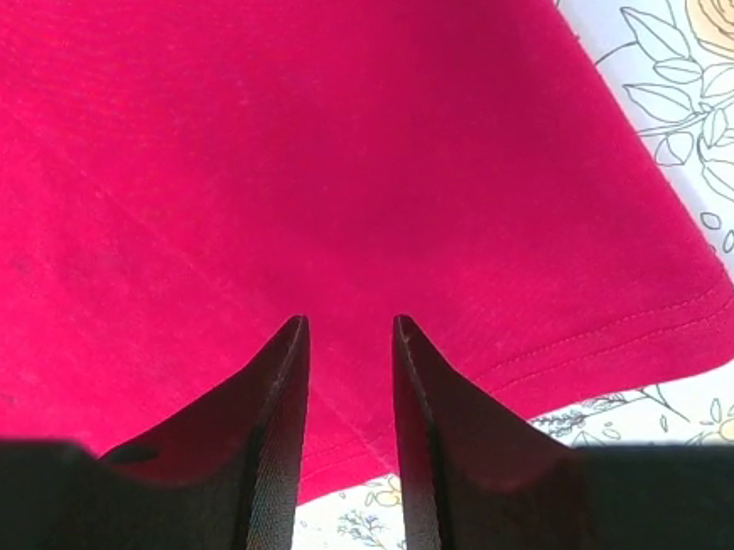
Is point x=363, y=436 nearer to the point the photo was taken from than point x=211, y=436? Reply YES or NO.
NO
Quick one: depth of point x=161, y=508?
Its depth is about 4.5 centimeters.
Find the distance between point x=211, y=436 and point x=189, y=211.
roughly 9.9 centimeters
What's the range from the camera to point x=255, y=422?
About 8.7 centimeters.
